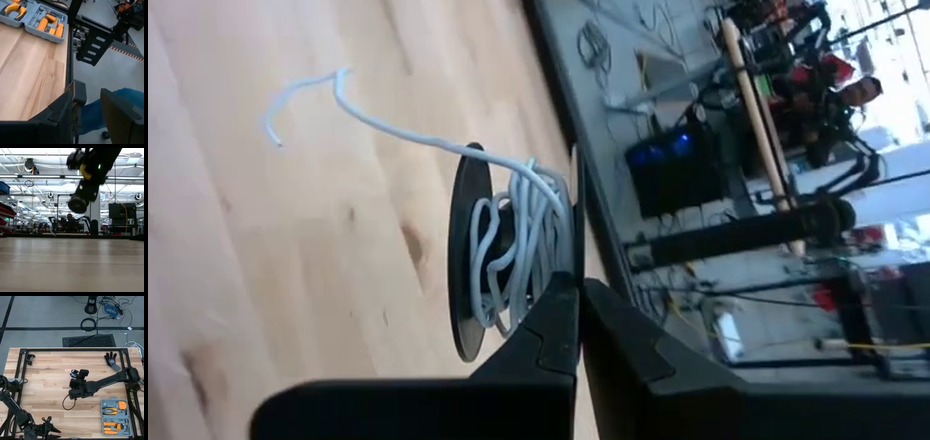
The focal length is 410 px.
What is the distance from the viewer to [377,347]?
221 millimetres

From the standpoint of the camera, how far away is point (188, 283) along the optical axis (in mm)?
166

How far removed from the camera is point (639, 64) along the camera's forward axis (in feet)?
10.289

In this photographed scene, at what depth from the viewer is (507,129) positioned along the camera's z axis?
0.362 m

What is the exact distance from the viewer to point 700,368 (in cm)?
6.2

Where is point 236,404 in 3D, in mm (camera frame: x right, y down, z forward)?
(-126, 77, 168)

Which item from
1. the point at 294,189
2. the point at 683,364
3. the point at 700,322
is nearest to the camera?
the point at 683,364

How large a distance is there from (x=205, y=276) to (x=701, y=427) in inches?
8.00

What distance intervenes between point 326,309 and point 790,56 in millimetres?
2815

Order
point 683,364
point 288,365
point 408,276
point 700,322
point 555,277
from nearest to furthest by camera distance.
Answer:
1. point 683,364
2. point 555,277
3. point 288,365
4. point 408,276
5. point 700,322

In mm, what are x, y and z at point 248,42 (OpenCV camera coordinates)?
(-149, -91, 208)

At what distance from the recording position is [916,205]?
87.95 inches

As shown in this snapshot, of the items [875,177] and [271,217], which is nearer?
[271,217]

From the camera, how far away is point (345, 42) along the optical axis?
253 mm

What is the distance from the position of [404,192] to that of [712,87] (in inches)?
87.43

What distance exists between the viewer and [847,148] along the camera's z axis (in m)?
2.160

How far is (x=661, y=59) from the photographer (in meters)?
3.591

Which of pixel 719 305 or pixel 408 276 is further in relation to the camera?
pixel 719 305

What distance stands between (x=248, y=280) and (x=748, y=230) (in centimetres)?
189.7

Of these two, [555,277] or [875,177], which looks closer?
[555,277]

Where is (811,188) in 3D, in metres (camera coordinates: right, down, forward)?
(1.503, -0.170, 2.225)

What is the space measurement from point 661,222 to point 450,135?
2109 mm

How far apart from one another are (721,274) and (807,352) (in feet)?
2.183
